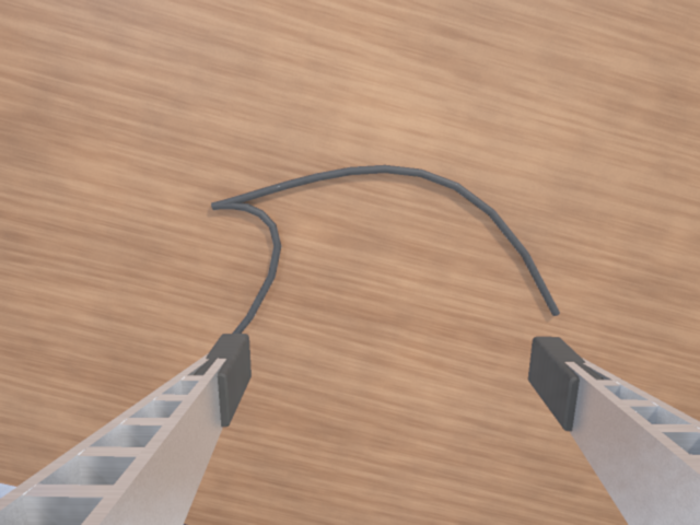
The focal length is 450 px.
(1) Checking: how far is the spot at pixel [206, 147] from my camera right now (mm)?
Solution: 317 mm
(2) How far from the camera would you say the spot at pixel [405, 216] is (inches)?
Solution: 12.9 in
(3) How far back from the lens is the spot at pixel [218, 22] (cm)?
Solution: 29.9 cm
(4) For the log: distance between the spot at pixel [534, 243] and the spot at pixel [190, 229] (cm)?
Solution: 25.1 cm
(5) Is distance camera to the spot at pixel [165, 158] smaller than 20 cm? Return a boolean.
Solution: False
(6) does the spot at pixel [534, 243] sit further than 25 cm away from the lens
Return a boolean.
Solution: True
